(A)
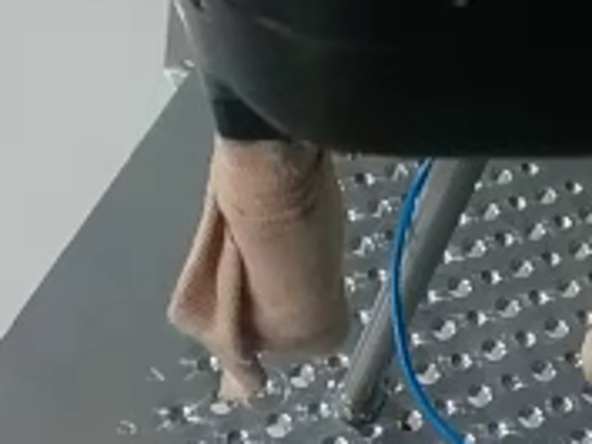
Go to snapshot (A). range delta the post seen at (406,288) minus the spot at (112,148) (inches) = -4.6
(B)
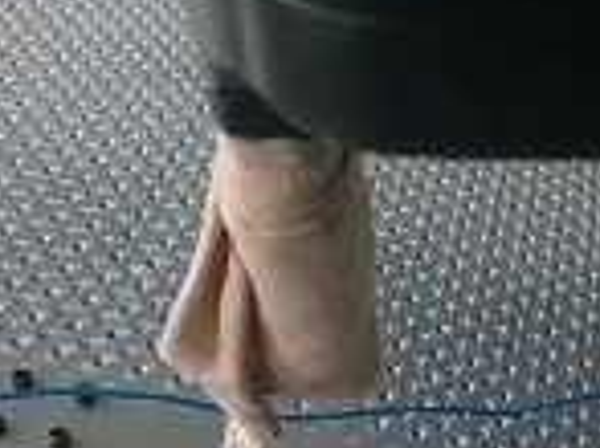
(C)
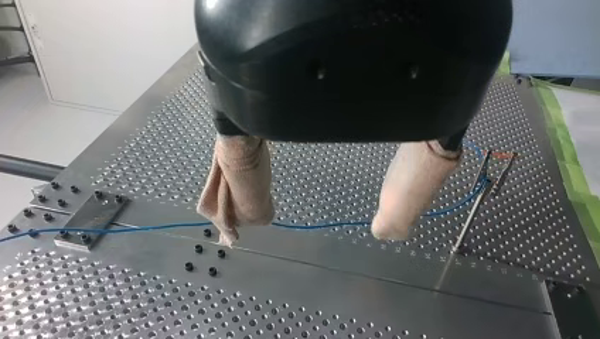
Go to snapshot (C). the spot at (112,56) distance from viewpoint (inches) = 70.4
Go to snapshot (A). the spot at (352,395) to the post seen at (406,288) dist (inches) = 2.8
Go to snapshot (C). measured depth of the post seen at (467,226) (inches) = 22.3
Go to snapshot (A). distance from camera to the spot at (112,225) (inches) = 14.7
